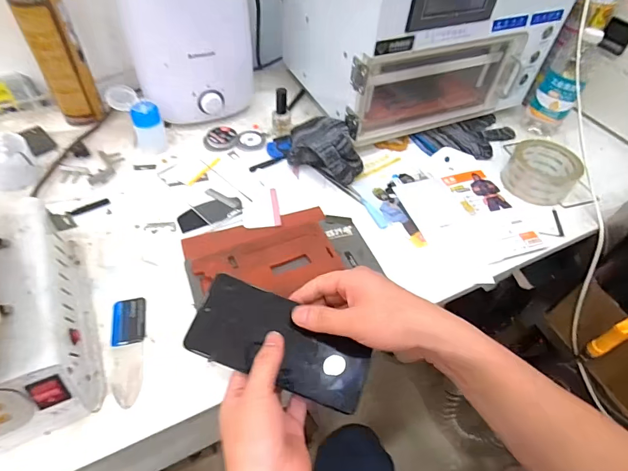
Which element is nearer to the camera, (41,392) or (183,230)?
(41,392)

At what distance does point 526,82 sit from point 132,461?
84.0 centimetres

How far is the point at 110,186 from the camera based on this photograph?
54.9cm

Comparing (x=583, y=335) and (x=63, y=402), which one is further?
(x=583, y=335)

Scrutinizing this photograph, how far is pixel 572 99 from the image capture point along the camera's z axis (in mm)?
631

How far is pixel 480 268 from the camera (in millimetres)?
501

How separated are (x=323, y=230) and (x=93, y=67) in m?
0.495

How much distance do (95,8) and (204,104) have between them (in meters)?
0.224

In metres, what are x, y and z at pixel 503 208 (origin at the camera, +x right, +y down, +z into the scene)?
(0.280, -0.040, 0.563)

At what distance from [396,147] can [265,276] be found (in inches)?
13.45

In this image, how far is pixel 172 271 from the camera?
467mm

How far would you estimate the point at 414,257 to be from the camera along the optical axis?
0.512 m

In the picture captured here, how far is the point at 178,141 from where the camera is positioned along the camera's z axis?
635 millimetres

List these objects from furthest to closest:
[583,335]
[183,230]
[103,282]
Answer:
[583,335] → [183,230] → [103,282]

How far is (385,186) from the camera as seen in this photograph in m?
0.580

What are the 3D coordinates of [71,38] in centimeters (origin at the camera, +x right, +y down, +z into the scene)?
(-35.1, -28.5, 55.5)

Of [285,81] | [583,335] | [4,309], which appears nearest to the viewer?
[4,309]

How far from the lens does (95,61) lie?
0.646 m

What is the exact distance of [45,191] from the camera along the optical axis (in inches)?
20.50

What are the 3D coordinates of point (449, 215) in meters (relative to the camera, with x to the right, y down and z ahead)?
(0.195, -0.029, 0.550)

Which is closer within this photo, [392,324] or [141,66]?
[392,324]

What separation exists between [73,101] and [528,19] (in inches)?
28.02

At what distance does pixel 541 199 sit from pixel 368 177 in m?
0.266
